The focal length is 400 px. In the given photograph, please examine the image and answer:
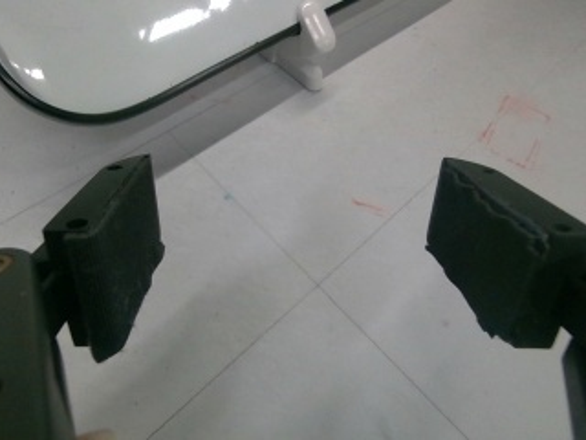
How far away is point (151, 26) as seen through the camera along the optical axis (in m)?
0.134

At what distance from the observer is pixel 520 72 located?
226 mm

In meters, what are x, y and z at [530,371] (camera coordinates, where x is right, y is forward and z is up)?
(0.081, 0.140, -0.052)

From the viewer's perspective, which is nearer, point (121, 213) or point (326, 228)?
point (121, 213)

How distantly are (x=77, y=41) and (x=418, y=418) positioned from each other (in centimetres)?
16.1

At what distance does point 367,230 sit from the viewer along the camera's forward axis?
0.158m

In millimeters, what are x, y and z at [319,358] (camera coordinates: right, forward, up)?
(9, 130, -45)

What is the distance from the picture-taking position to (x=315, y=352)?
0.131 m

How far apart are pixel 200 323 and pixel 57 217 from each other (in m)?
0.068

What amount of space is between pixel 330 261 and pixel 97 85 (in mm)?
101

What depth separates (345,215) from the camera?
0.160 meters

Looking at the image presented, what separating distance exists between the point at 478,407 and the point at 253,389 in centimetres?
7.3

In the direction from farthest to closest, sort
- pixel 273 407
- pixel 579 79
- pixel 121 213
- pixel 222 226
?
pixel 579 79 → pixel 222 226 → pixel 273 407 → pixel 121 213

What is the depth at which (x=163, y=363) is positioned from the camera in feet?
0.398

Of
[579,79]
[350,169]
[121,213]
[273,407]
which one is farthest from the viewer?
[579,79]

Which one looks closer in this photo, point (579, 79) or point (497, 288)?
point (497, 288)

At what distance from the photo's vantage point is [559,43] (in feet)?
0.811

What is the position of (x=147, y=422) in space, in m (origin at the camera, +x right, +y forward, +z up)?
(-0.042, 0.113, -0.059)

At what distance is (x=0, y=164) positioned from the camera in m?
0.150

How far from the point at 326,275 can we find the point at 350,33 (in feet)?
0.476

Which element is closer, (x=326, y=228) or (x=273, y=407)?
(x=273, y=407)

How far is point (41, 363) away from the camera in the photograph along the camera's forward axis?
5.1cm

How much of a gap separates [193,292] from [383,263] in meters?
0.071
